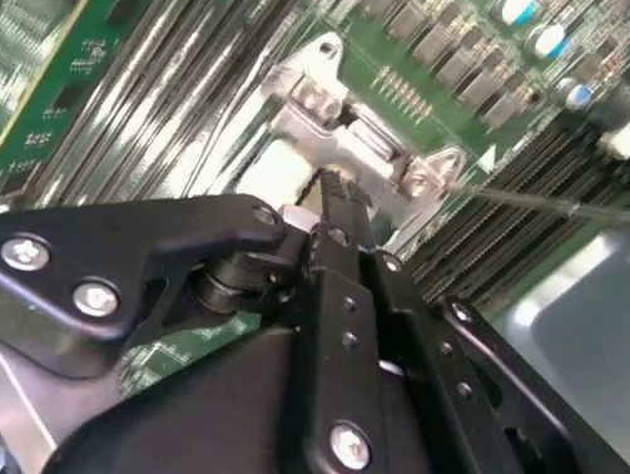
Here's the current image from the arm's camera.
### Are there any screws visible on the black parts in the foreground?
Yes, several silver screws can be seen on the black parts.

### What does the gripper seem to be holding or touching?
Its fingertips are at a small whitish piece beside a silver metal bracket, though it is hard to tell whether they are gripping it.

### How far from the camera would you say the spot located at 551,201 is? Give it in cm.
17.7 cm.

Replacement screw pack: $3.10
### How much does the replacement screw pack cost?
The replacement screw pack costs $3.10.

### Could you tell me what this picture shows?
A black robotic gripper reaches down toward a silver metal bracket on a green circuit board, with rows of long slots on both sides.

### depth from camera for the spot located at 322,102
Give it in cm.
15.4 cm.

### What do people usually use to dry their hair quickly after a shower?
A hair dryer

